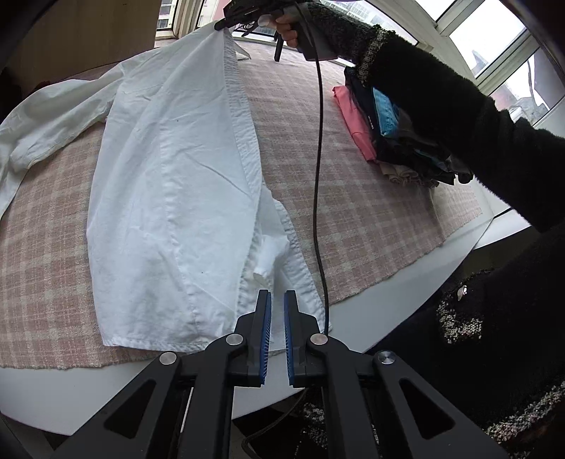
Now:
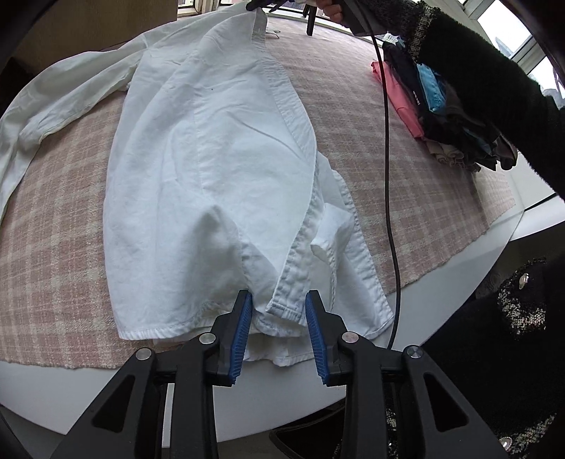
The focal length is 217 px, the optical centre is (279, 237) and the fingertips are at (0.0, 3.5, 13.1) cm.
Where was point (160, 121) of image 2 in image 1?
[131, 164]
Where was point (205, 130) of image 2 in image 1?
[169, 167]
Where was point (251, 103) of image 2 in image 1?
[210, 141]
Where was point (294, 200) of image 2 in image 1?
[238, 236]
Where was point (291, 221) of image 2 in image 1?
[235, 254]
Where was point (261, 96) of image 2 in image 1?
[221, 130]
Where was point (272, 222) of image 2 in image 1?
[219, 255]
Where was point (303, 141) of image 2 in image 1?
[251, 177]
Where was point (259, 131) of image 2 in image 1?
[214, 170]
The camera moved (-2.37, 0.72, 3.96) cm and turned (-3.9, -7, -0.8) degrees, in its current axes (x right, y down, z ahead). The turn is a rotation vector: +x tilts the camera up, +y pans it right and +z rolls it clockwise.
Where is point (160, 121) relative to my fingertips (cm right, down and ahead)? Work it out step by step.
Match in image 1: (131, 164)
Lens distortion: too large to triangulate
Depth by eye ≈ 14.6 cm
Right of the camera ≈ -10.2 cm
Down from the camera ≈ -10.0 cm
From the fingertips = (right, down, depth) - fingertips = (-10.2, -10.0, 14.6) - (0.0, 3.5, 13.1) = (-10.2, -13.5, 1.5) cm
Between the fingers? no
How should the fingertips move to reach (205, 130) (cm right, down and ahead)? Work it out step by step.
Match in image 1: (169, 167)
Lens distortion: too large to triangulate
Depth by eye ≈ 15.5 cm
Right of the camera ≈ -6.1 cm
Down from the camera ≈ -8.8 cm
From the fingertips = (right, down, depth) - fingertips = (-6.1, -8.8, 15.5) - (0.0, 3.5, 13.1) = (-6.1, -12.3, 2.4) cm
Between the fingers? no
